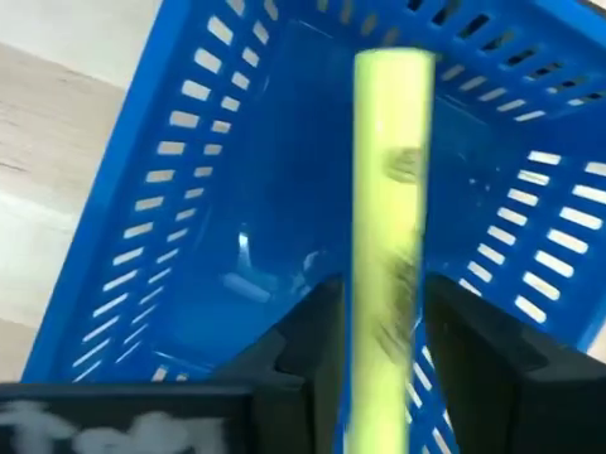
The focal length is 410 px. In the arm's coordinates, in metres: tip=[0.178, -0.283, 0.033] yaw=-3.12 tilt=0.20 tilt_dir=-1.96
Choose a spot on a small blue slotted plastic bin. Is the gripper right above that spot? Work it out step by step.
Small blue slotted plastic bin: at (217, 227)
Where the gripper would land: (392, 293)
Offset right in the picture ≈ -0.054 m
Offset up in the picture ≈ 0.011 m
Picture right, in the arm's axes = (cos(yaw), sin(yaw)) = (cos(-3.12), sin(-3.12)) = (-1.000, -0.022)
Picture up, in the arm's axes = (-sin(yaw), cos(yaw)) = (0.022, -1.000)
Move = offset right × picture right + offset up × picture up = -0.054 × (-1.000, -0.022) + 0.011 × (0.022, -1.000) = (0.054, -0.010) m
Goal = tip + move = (0.178, -0.283) + (0.054, -0.010) = (0.232, -0.293) m
Length of the move = √(0.054² + (-0.010)²) = 0.055 m
Lined up (within 0.02 m)? 0.055 ≥ 0.02, so no
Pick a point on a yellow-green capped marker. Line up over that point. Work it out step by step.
Yellow-green capped marker: at (386, 189)
Where the gripper would land: (392, 293)
Offset right in the picture ≈ -0.003 m
Offset up in the picture ≈ 0.029 m
Picture right, in the arm's axes = (cos(yaw), sin(yaw)) = (cos(-3.12), sin(-3.12)) = (-1.000, -0.022)
Picture up, in the arm's axes = (-sin(yaw), cos(yaw)) = (0.022, -1.000)
Move = offset right × picture right + offset up × picture up = -0.003 × (-1.000, -0.022) + 0.029 × (0.022, -1.000) = (0.004, -0.029) m
Goal = tip + move = (0.178, -0.283) + (0.004, -0.029) = (0.182, -0.312) m
Length of the move = √(0.004² + (-0.029)²) = 0.029 m
Lined up to begin with (within 0.02 m)? 0.029 ≥ 0.02, so no
